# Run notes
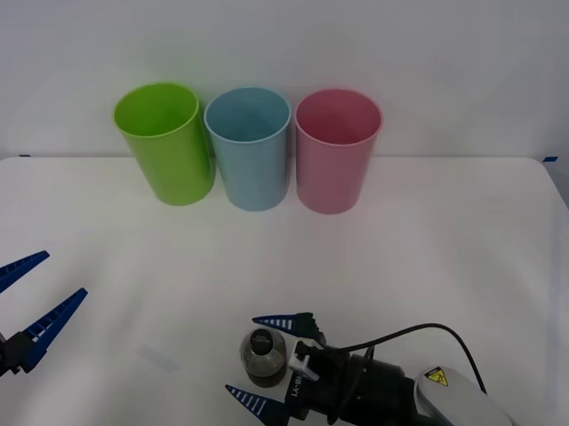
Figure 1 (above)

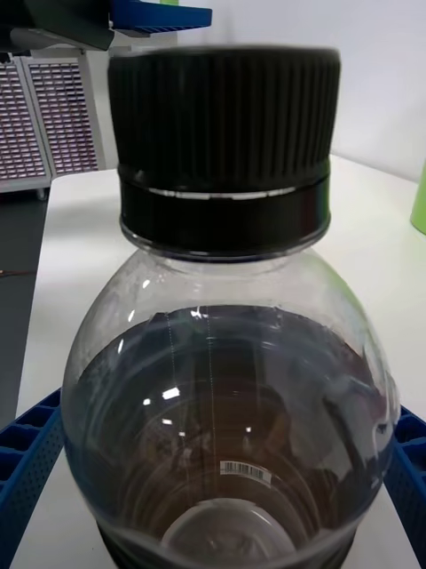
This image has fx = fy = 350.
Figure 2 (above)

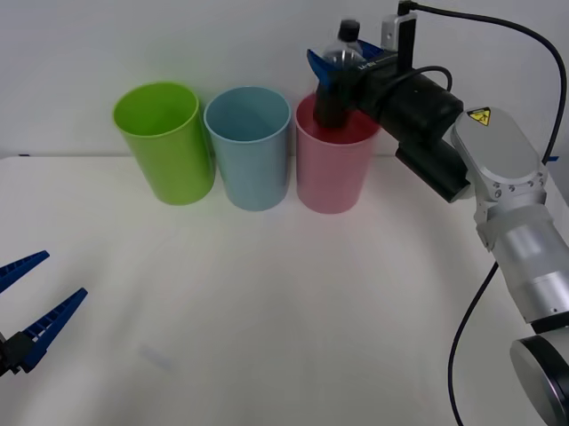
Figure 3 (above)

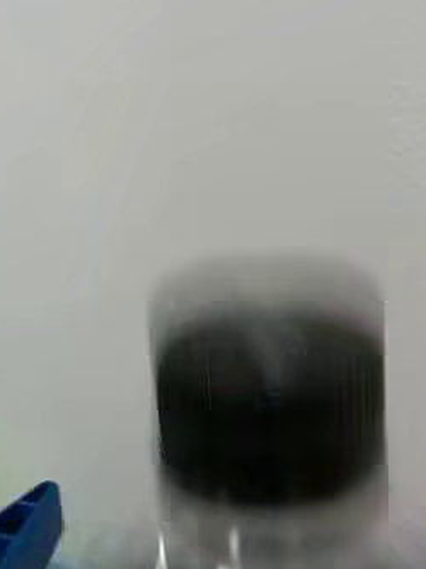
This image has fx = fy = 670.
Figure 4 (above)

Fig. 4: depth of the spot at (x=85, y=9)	23.9 centimeters
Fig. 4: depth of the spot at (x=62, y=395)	31.6 centimeters
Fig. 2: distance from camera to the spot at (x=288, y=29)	85.7 centimeters
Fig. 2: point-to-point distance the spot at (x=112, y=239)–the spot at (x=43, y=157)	290.1 centimeters
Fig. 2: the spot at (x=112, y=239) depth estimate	43.5 centimeters
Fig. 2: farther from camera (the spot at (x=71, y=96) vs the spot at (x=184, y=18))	the spot at (x=71, y=96)
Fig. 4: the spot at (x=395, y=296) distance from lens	19.5 centimeters
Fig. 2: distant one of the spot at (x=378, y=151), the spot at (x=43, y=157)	the spot at (x=43, y=157)
